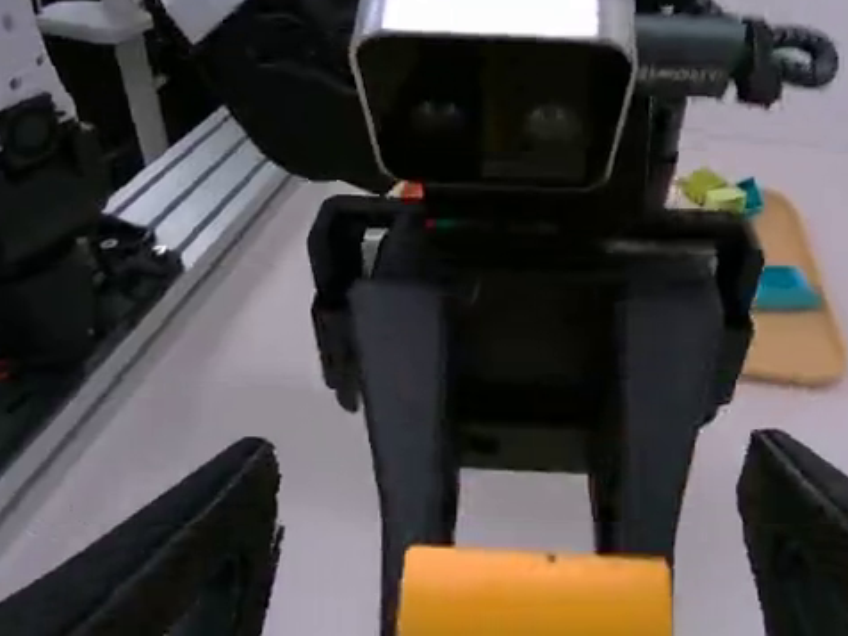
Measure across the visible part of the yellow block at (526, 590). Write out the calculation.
True size ≈ 3.2 cm
Edge pixels: (399, 590), (672, 590)
Apparent size = 672 - 399 = 273 px
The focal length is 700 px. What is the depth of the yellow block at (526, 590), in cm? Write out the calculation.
Depth = focal length × true size / apparent size = 700 × 3.2 / 273 = 8.2 cm
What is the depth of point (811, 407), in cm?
47.8
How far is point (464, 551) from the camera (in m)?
0.083
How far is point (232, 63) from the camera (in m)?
0.229
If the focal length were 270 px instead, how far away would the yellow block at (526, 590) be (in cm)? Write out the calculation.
Depth = focal length × true size / apparent size = 270 × 3.2 / 273 = 3.2 cm
